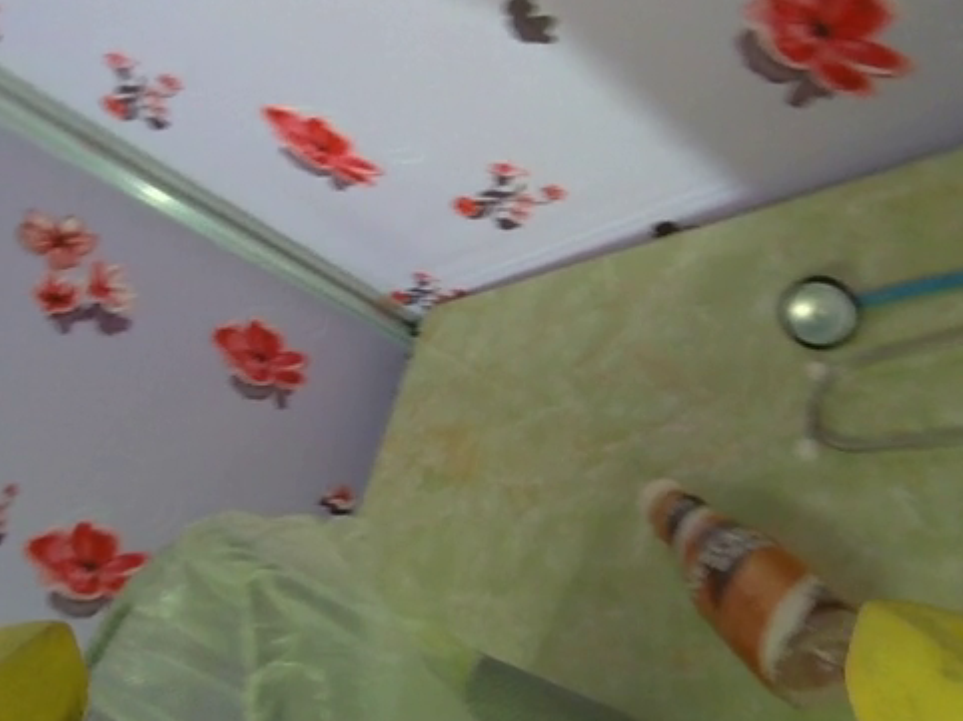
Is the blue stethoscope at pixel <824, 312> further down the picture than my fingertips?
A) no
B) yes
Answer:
A
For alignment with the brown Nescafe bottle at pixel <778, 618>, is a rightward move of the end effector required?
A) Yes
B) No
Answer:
A
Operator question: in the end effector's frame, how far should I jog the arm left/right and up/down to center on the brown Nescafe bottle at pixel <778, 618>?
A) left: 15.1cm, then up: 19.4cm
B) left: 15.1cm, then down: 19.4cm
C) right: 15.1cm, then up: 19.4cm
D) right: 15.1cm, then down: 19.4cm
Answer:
D
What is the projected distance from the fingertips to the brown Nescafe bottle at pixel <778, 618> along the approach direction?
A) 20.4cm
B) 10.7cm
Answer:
A
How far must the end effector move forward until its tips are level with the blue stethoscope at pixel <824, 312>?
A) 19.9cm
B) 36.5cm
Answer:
B
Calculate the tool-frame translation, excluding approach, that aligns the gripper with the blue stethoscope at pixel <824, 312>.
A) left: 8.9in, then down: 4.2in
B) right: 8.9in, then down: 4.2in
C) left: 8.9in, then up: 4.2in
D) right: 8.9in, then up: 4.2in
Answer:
B
